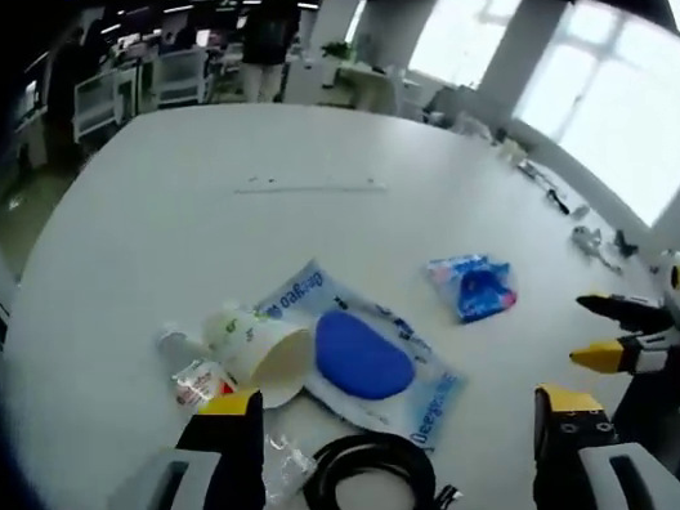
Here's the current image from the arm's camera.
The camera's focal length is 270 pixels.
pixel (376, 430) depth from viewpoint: 19 centimeters
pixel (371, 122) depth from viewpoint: 87 centimeters
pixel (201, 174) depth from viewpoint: 45 centimeters
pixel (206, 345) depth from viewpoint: 20 centimeters
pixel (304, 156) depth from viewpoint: 56 centimeters
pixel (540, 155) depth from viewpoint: 187 centimeters
